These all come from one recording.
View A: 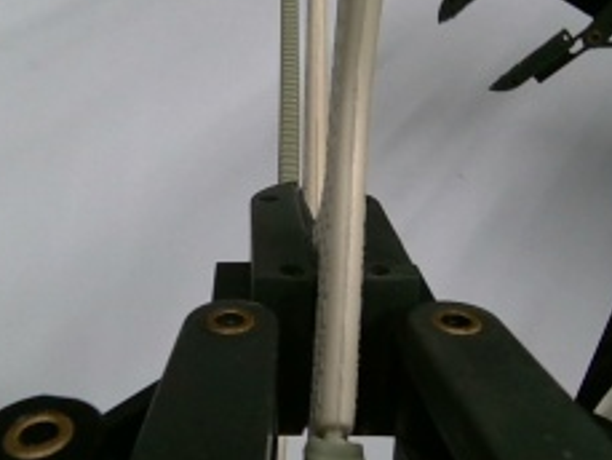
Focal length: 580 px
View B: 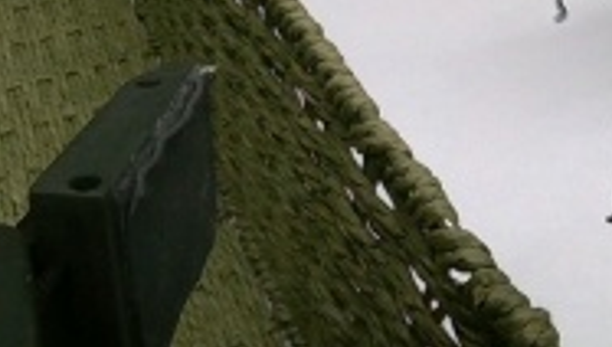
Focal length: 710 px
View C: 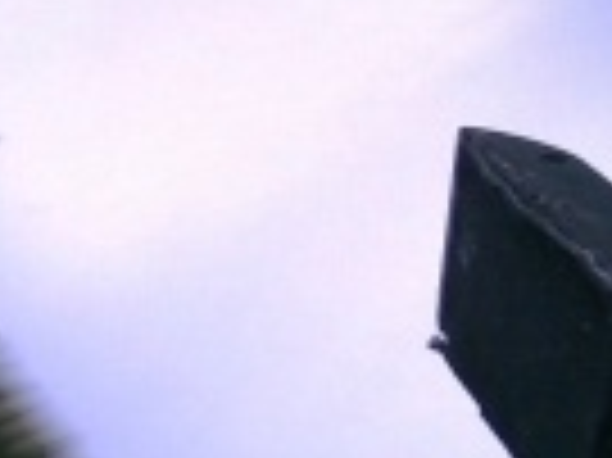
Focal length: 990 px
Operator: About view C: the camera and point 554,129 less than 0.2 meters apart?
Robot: nope
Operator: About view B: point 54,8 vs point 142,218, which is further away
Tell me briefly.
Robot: From the camera's viewpoint, the farther of point 54,8 and point 142,218 is point 54,8.
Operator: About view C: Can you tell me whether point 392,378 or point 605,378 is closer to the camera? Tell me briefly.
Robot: Weighing point 392,378 against point 605,378 for camera distance, the nearer is point 605,378.
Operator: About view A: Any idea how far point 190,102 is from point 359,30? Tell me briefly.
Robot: A string stretched from point 190,102 to point 359,30 would measure 0.294 meters.
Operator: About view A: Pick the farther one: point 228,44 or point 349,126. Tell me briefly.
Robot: Comparing point 349,126 and point 228,44, the more distant object is point 228,44.
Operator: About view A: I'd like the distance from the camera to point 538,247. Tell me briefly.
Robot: Seen from the camera, point 538,247 lies at a depth of 0.377 meters.
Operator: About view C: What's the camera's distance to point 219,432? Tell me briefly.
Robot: The camera is separated from point 219,432 by 0.274 meters.
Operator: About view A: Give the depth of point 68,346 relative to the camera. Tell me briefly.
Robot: Point 68,346 lies at roughly 0.254 meters from the camera.
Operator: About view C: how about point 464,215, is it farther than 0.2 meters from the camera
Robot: nope
